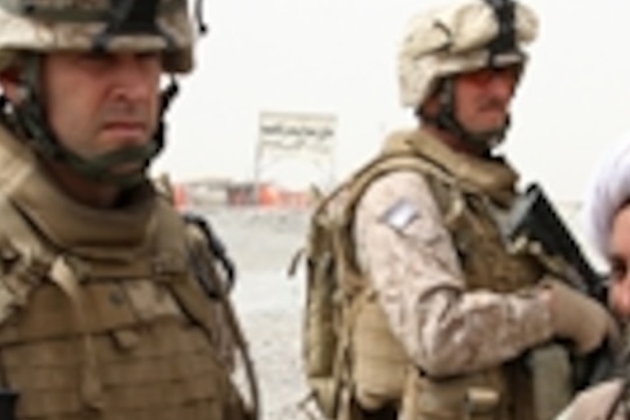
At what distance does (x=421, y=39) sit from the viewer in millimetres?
4510

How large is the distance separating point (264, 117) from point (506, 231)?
59213 mm

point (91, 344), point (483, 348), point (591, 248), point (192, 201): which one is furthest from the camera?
point (192, 201)

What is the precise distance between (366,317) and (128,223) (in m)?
1.69

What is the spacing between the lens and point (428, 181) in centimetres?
417

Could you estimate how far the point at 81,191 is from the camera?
2.65 metres

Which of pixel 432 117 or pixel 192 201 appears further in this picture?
pixel 192 201

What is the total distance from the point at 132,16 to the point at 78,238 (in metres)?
0.38

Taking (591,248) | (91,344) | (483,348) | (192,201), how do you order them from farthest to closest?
(192,201) > (483,348) > (591,248) > (91,344)

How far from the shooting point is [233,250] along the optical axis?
98.6ft

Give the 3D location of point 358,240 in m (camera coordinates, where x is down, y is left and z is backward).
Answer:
(0.08, -0.12, -4.19)

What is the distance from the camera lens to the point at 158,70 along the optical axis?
2.72m

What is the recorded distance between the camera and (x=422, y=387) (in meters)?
3.98

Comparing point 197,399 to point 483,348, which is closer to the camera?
point 197,399

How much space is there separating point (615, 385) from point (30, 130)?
108 centimetres

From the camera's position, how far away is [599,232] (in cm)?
300

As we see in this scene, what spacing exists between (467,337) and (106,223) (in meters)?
1.51

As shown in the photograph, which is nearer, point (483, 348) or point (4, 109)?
point (4, 109)

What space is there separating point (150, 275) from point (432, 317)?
136 cm

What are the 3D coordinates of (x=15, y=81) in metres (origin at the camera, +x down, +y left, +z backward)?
(-0.22, 0.52, -2.68)

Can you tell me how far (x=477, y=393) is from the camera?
3.93 m

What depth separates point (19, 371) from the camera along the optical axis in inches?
96.1

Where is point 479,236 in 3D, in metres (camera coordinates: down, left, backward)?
(0.07, -0.45, -4.19)
